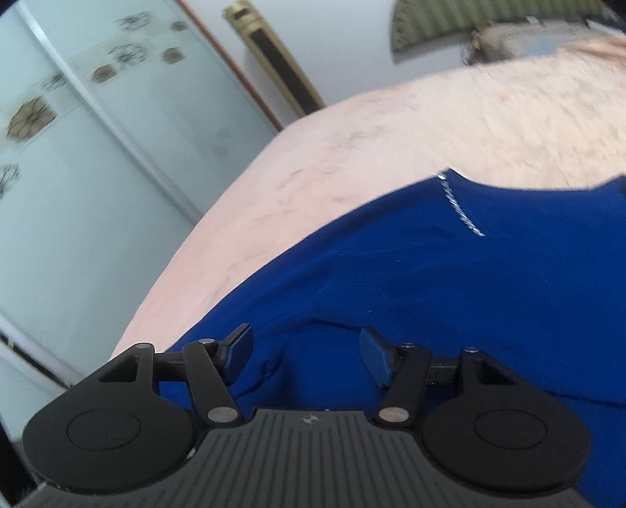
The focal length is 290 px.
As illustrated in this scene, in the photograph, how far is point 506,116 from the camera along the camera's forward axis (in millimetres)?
294

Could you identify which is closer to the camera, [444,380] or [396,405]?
[396,405]

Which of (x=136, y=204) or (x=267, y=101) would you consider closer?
(x=136, y=204)

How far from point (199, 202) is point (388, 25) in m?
1.125

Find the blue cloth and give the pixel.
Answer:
(391, 266)

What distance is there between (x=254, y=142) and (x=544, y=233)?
136.5 centimetres

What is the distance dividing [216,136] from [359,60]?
755 mm

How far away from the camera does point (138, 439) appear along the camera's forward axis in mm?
43

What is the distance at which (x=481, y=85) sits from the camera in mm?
377

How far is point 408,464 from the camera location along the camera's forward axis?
0.042 metres

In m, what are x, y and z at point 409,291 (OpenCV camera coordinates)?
(0.068, 0.020, 0.189)

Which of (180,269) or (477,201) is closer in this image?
(477,201)

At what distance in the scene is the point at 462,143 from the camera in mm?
312

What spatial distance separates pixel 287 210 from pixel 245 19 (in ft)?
3.369

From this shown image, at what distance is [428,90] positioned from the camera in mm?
466

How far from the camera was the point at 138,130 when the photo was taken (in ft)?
2.677

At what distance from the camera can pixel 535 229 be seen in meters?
0.184

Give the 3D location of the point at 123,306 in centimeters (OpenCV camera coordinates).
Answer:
(-57.2, 13.7, 76.2)
